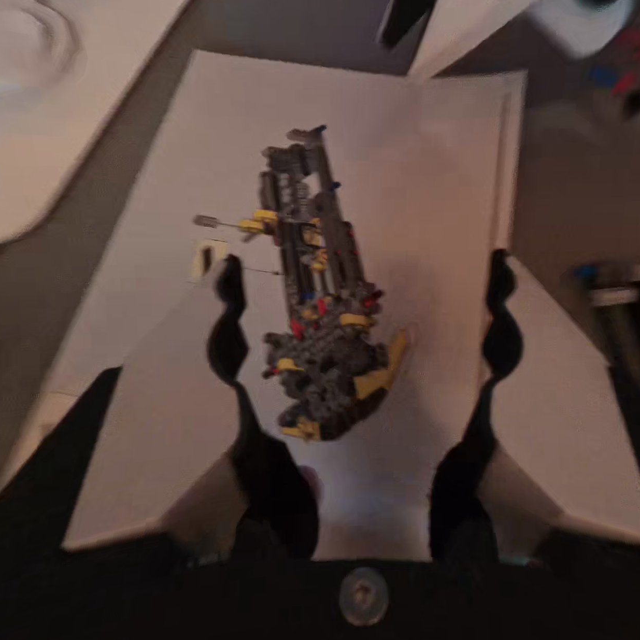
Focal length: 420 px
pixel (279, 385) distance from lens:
18.5 centimeters
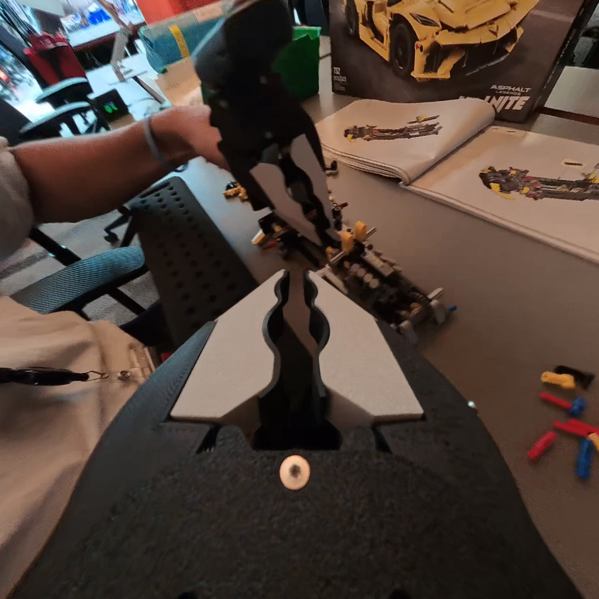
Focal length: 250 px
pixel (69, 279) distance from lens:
38.1 centimeters
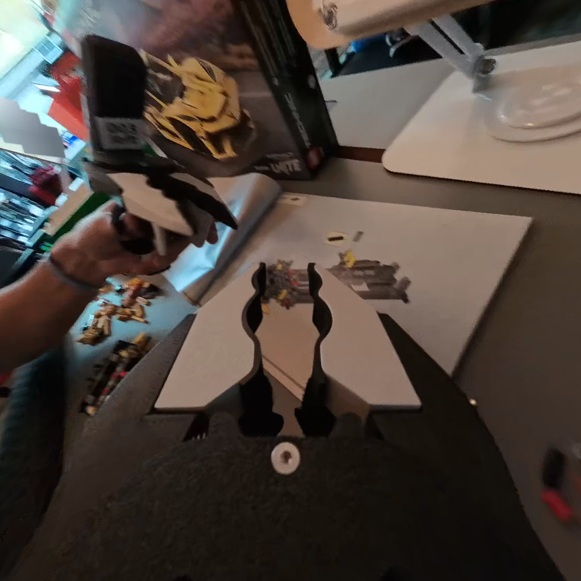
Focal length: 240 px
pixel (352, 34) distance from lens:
17.2 centimeters
